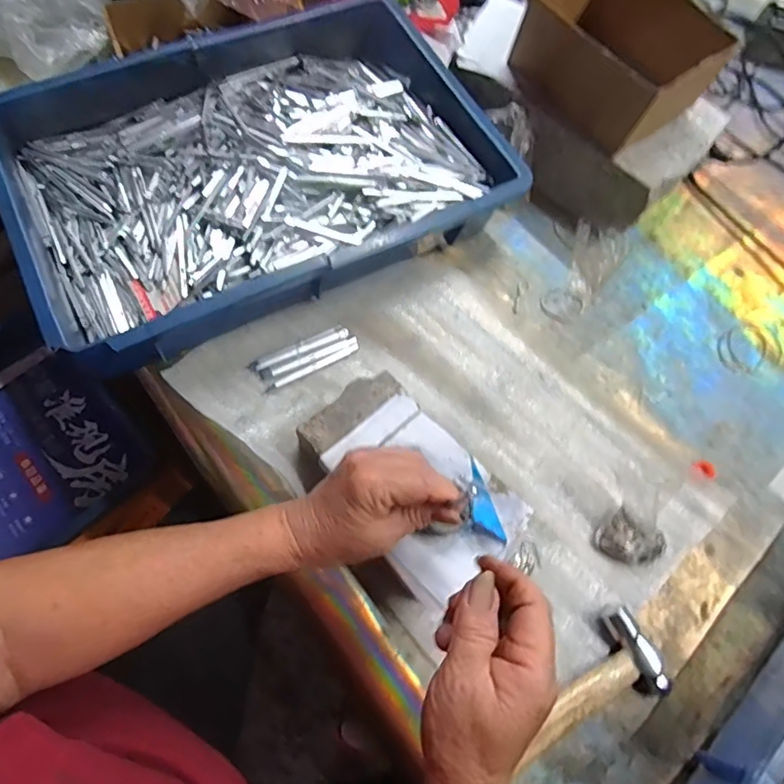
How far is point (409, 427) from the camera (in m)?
0.386
